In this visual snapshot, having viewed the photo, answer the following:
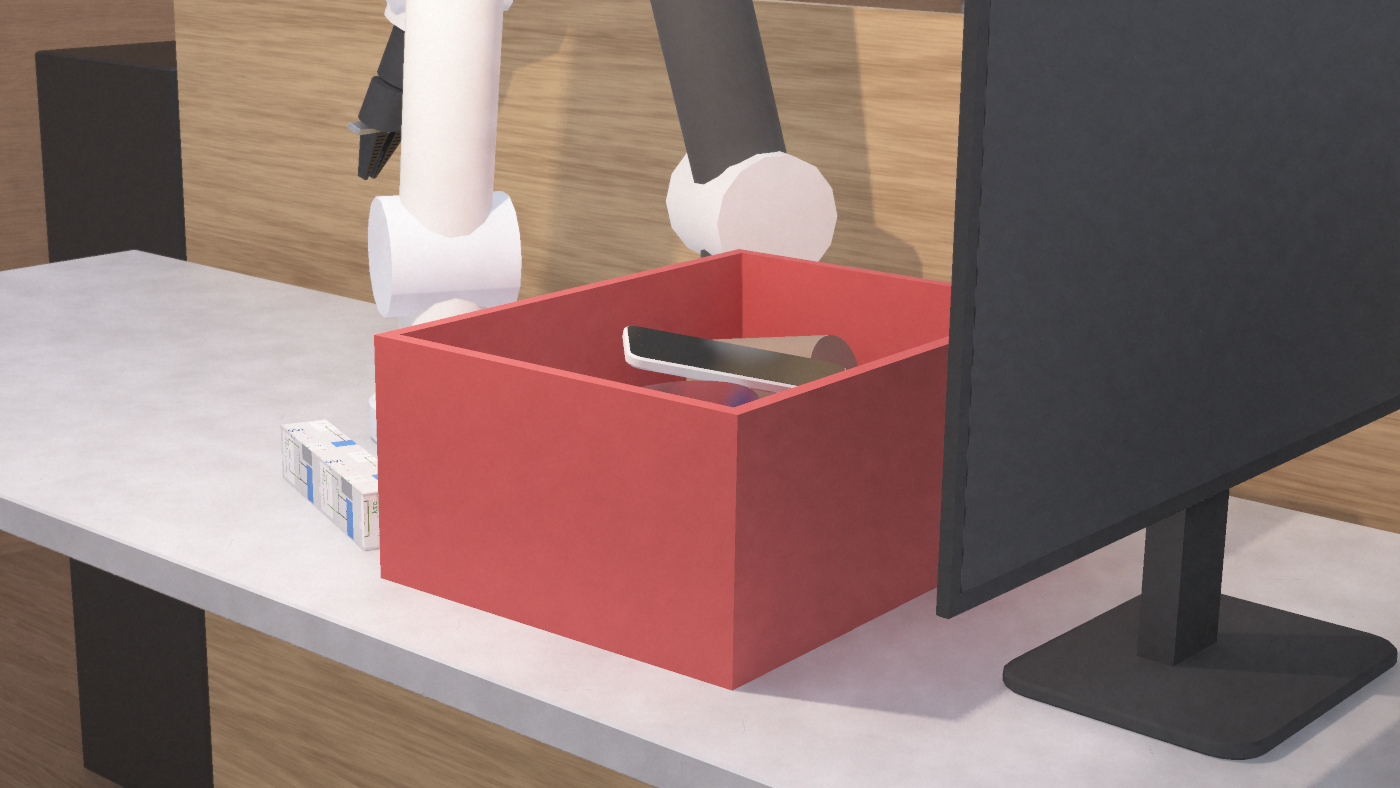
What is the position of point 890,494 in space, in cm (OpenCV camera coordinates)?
(12.3, 6.5, 132.7)

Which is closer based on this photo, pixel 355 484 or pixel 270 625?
pixel 270 625

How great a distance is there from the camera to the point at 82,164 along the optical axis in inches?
113.27

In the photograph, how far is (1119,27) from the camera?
103.8 centimetres

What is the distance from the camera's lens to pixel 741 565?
1207 millimetres

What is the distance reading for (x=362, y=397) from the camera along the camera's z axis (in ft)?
6.070

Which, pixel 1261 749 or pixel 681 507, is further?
pixel 681 507

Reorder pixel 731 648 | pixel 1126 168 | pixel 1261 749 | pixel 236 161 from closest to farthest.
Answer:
pixel 1126 168 → pixel 1261 749 → pixel 731 648 → pixel 236 161

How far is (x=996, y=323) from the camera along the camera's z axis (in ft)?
3.282

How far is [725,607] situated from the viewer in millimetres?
1212

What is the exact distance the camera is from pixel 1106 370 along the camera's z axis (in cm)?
109.2

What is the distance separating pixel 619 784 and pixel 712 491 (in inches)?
43.62

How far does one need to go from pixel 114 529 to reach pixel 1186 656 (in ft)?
2.495

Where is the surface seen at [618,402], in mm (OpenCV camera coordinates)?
(-49, 5, 1232)

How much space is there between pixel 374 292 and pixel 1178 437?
77.6 centimetres

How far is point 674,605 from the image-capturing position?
1236 mm

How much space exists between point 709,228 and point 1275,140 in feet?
2.018
